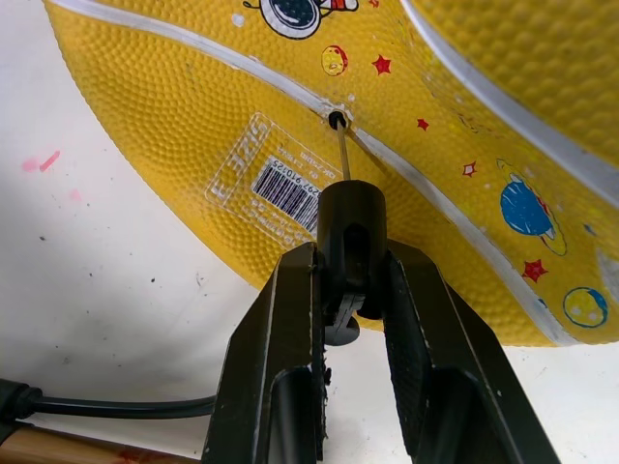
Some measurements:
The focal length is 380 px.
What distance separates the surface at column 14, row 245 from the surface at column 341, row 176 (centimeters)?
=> The distance of the surface at column 14, row 245 from the surface at column 341, row 176 is about 18.7 cm.
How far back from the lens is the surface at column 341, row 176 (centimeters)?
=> Looking through the camera, the surface at column 341, row 176 is about 11.7 cm away.
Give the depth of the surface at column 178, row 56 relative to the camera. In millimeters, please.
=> In this image, the depth of the surface at column 178, row 56 is roughly 110 mm.
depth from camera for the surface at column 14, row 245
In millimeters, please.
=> The distance from the camera to the surface at column 14, row 245 is 198 mm.
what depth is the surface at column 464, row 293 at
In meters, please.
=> The camera is separated from the surface at column 464, row 293 by 0.099 m.
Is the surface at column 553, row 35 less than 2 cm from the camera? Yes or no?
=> No
